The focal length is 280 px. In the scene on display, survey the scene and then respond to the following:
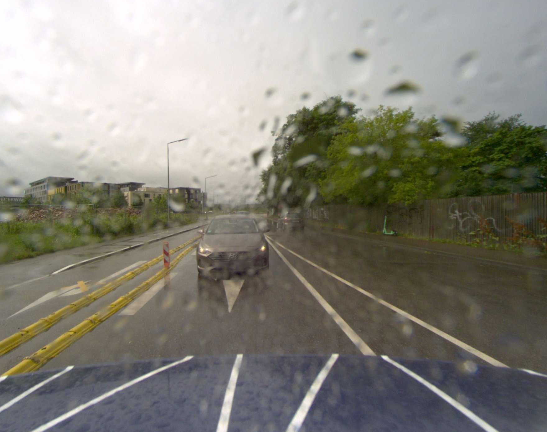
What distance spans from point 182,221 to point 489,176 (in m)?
53.5

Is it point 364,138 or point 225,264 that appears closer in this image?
point 225,264

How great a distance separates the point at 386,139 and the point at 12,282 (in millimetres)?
18451

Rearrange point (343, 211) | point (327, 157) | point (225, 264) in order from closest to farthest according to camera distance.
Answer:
1. point (225, 264)
2. point (327, 157)
3. point (343, 211)

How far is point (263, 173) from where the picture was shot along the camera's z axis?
67.5m

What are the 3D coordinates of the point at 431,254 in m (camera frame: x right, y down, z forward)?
(5.89, 1.46, 11.60)

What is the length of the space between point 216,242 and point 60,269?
16.9 feet

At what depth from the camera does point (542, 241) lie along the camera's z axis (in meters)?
10.3

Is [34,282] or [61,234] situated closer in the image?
[34,282]

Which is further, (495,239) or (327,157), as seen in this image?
(327,157)

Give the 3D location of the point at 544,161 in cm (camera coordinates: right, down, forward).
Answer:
(4223, -870, 5024)

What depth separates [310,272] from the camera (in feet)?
25.3

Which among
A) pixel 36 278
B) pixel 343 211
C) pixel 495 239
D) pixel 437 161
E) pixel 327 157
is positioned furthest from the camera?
pixel 343 211

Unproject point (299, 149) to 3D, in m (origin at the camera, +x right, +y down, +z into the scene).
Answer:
(2.32, -6.45, 27.59)

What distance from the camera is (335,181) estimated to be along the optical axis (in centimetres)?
2120

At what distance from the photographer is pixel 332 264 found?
917cm

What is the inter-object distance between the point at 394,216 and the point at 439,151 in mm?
4680

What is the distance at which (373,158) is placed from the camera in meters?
19.2

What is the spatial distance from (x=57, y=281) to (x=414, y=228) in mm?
16288

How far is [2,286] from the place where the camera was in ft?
19.8

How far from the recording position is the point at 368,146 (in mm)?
17989

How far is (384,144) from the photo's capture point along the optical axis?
18140 millimetres

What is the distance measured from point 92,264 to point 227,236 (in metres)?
4.65
